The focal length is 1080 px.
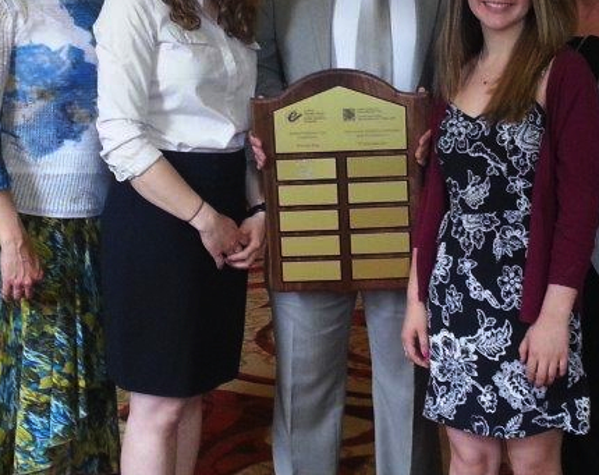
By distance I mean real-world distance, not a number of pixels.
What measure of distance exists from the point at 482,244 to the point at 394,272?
36 cm

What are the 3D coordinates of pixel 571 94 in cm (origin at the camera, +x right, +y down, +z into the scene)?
(49, -26, 195)

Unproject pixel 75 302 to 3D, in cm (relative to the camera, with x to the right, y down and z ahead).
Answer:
(-49, 14, 239)

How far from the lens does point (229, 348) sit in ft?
7.71

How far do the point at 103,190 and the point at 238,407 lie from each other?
1.62 meters

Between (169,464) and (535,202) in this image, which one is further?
(169,464)

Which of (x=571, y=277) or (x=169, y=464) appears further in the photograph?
(x=169, y=464)

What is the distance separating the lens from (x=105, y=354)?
246 centimetres

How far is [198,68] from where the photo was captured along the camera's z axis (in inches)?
85.8

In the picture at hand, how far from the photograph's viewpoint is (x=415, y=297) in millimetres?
2213

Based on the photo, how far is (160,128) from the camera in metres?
2.20

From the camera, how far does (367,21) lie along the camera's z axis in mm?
2420

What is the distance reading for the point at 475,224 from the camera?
6.74 feet

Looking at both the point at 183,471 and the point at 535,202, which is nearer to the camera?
the point at 535,202

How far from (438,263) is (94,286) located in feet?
2.58

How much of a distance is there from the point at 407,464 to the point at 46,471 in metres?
0.82

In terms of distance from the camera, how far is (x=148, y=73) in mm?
2129

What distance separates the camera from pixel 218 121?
7.38 feet

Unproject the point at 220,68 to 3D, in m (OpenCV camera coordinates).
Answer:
(-0.16, -0.35, 2.23)

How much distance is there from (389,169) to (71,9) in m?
0.76

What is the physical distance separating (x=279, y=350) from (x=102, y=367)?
1.34 feet
